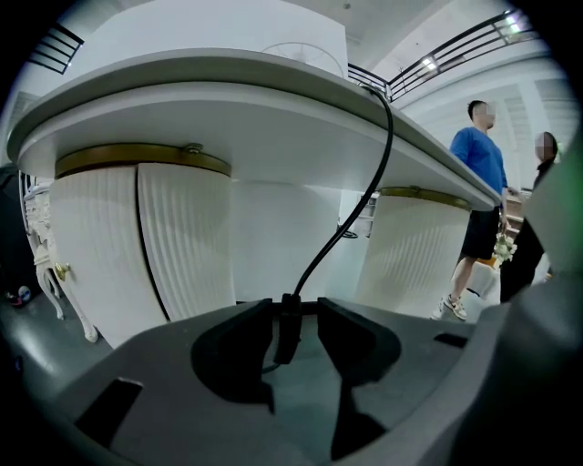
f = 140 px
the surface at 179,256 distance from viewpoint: 16 cm
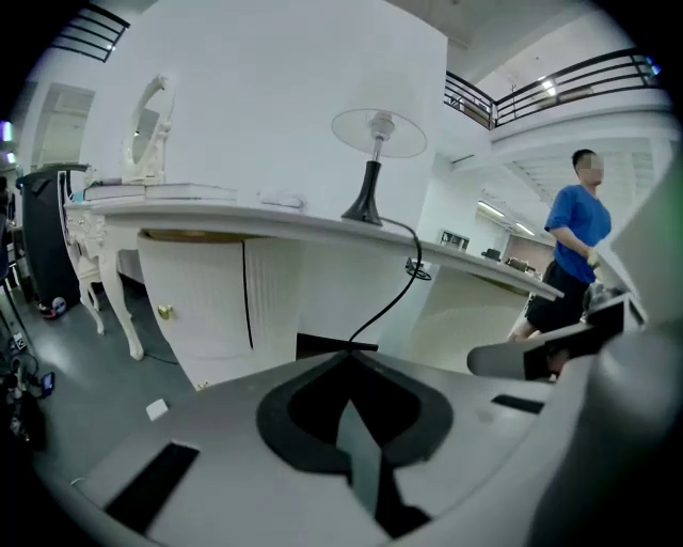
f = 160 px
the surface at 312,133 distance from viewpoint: 53 cm
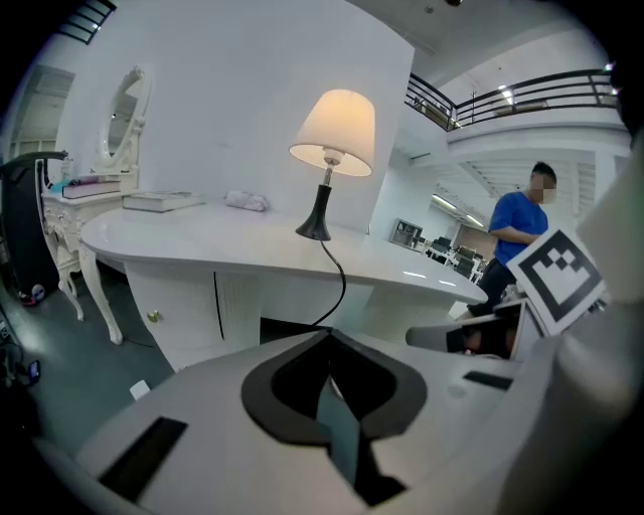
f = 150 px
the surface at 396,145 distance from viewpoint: 270 cm
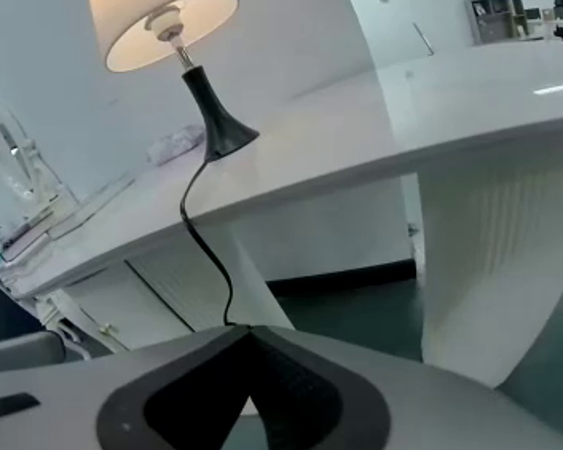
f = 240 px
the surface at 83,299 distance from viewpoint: 35 cm
